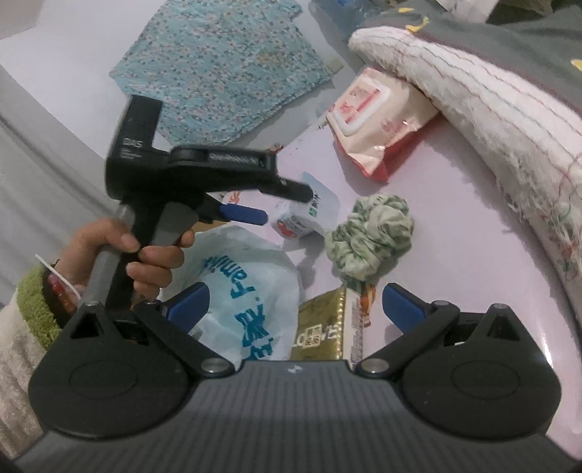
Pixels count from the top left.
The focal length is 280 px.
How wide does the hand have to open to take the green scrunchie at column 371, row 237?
5.9 cm
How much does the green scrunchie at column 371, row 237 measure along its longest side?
8.9 cm
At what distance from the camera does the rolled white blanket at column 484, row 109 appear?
13.9 cm
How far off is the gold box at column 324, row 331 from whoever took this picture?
19.4 cm
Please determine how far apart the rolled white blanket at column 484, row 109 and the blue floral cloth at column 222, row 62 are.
193.0 cm
